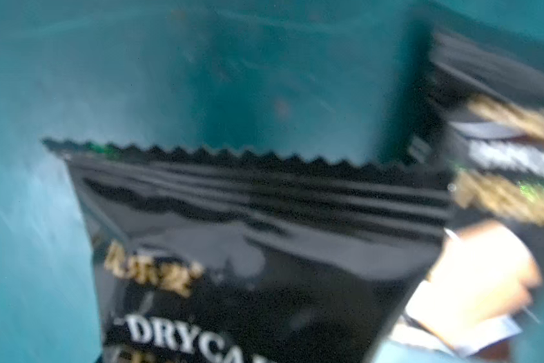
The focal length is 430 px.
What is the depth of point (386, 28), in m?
0.10
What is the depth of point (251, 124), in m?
0.11
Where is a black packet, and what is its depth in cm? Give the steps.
Location: (530, 137)
Edge pixels: (436, 349), (543, 70)
Apparent span = sqrt((543 - 436)^2 + (349 - 70)^2) = 299 px
Real span: about 6.8 cm
Depth = focal length * real span / apparent span = 430 * 6.8 / 299 = 9.8 cm
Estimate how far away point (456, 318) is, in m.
0.11
